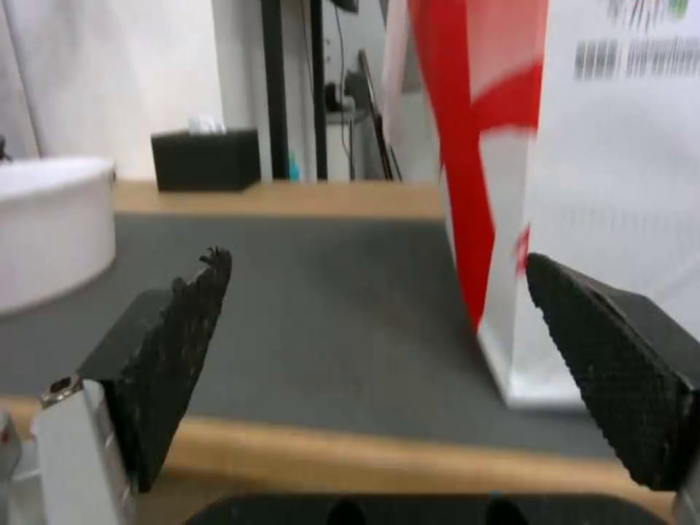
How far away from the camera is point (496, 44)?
8.49 inches

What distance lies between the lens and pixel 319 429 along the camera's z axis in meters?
0.241

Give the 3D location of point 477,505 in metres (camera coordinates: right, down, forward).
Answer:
(0.018, 0.027, 0.052)

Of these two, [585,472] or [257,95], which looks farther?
[257,95]

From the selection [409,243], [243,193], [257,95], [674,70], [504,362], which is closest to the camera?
[674,70]

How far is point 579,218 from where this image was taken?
0.700ft

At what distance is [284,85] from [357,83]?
185.3 centimetres

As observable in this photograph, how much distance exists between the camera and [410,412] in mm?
249

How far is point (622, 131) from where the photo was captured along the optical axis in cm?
20.0

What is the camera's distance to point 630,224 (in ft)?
0.683

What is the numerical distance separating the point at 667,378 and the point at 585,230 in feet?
0.540

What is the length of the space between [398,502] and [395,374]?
235 millimetres

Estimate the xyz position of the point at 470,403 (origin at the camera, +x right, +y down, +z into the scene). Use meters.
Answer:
(0.085, 0.077, 0.254)

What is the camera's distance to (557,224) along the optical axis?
0.217 meters

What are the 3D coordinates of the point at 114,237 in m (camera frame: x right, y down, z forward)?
(-0.310, -0.022, 0.461)

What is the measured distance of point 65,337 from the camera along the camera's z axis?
335mm

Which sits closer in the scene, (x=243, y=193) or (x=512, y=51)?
(x=512, y=51)

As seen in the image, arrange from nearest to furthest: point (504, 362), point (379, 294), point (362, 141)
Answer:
point (504, 362)
point (379, 294)
point (362, 141)

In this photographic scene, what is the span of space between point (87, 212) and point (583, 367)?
472 mm

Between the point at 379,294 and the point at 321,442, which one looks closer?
the point at 321,442

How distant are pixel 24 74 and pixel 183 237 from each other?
76.9cm

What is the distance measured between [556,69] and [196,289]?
208 mm

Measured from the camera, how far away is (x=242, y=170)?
2.607ft
